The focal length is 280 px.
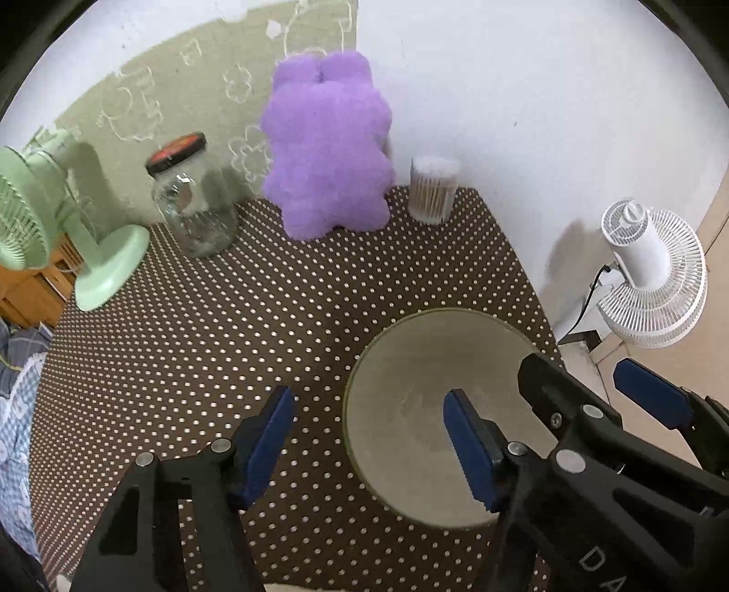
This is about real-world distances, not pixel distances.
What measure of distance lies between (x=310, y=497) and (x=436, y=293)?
0.672 feet

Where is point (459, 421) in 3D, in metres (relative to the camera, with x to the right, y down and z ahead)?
(0.034, 0.039, 0.094)

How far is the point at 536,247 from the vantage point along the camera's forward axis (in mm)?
509

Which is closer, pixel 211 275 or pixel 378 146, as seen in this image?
pixel 378 146

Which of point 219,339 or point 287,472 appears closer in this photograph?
point 287,472

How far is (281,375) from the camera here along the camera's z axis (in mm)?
216

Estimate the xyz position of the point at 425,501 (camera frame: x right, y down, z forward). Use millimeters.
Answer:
(28, 88, 111)

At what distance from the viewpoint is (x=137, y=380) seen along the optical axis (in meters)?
0.206

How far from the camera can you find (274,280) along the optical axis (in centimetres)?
27.1

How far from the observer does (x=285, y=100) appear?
211 mm

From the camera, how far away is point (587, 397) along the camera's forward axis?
6.3 cm

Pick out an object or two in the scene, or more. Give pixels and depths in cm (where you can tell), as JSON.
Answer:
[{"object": "green desk fan", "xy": [54, 218]}, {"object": "purple plush toy", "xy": [326, 150], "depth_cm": 23.1}, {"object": "table", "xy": [191, 345], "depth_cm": 22.9}, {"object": "red-lidded glass jar", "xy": [191, 205]}]

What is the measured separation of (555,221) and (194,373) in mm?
631

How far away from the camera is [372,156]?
24.5 cm

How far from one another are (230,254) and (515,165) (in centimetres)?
43.2

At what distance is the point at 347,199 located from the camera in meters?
0.261

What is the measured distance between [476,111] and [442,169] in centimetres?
13.1

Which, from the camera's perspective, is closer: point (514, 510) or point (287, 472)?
point (514, 510)
